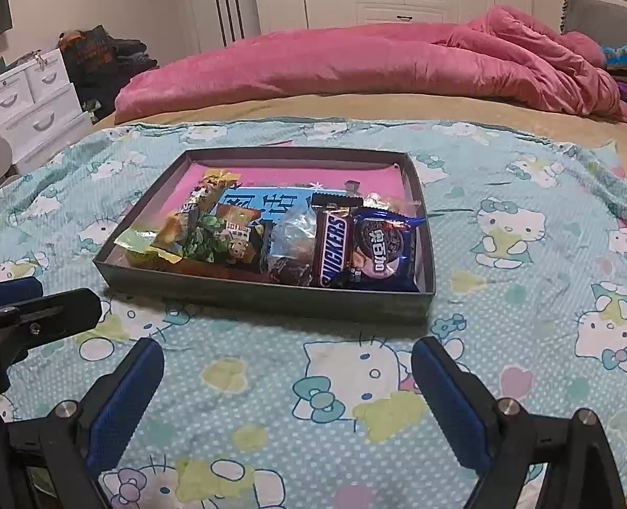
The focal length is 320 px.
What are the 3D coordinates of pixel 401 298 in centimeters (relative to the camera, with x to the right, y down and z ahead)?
(6.4, 3.2, 22.3)

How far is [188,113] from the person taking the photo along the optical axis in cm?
61.6

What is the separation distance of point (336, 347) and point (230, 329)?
0.274ft

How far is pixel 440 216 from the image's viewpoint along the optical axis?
13.06 inches

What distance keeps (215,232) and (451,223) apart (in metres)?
0.240

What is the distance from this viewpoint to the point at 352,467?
163mm

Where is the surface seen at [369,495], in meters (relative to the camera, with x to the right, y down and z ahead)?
(0.037, 0.145, 0.150)

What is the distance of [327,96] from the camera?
2.067 ft

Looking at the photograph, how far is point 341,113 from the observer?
1.806 ft

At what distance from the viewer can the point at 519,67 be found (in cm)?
63.7

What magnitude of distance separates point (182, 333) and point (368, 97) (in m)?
0.598

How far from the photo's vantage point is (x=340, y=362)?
222 millimetres

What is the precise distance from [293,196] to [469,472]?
1.048 ft

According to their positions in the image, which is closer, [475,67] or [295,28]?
[475,67]

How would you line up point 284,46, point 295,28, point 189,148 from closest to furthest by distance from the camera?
1. point 189,148
2. point 284,46
3. point 295,28

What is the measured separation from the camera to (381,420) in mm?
184

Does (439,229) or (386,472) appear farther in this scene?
(439,229)

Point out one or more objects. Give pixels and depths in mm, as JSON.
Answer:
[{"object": "blue cookie pack", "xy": [384, 248], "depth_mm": 241}, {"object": "shallow dark tray", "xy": [261, 296], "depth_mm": 240}, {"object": "green pack", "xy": [209, 241], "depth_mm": 243}]
